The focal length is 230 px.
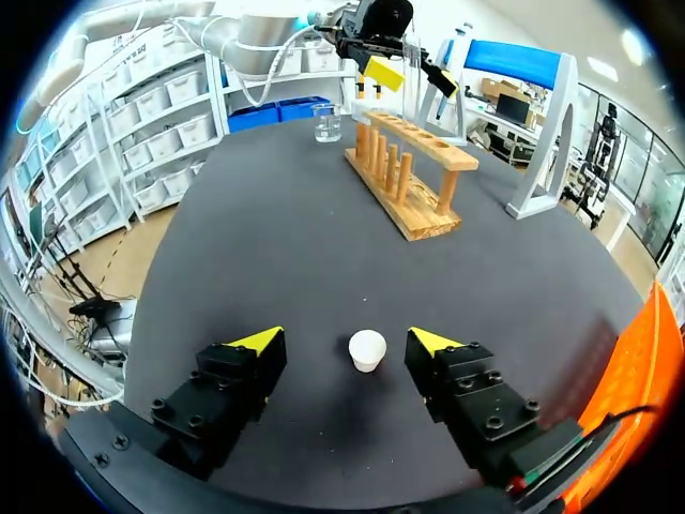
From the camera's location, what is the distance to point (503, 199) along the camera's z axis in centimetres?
28.6

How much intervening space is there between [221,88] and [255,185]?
1.679 meters

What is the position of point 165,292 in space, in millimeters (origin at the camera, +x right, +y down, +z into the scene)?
(-184, 44, 171)

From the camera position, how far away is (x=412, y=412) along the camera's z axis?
4.23 inches

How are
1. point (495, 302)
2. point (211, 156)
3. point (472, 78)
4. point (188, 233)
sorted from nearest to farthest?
1. point (495, 302)
2. point (188, 233)
3. point (211, 156)
4. point (472, 78)

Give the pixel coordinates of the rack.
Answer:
(412, 177)

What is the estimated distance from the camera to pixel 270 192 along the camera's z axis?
0.976 ft

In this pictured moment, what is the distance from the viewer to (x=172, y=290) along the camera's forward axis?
17.4cm

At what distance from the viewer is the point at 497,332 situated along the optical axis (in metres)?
0.141

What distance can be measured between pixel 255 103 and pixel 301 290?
0.395 m

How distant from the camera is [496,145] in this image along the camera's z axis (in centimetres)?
251.9

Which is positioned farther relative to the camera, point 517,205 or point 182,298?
point 517,205

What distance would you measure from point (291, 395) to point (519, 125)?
2185mm

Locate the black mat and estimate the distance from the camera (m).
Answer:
(279, 247), 0.216 m

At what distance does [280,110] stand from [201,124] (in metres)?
0.671

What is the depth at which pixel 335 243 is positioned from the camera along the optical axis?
0.218m

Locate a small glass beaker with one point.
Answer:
[328, 126]

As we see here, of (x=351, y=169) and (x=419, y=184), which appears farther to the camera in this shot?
(x=351, y=169)

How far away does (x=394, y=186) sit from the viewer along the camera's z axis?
10.45 inches

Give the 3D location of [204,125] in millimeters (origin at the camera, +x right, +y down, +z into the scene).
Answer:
(-1146, -1001, 1356)

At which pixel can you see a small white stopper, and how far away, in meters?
(368,350), 0.115 meters
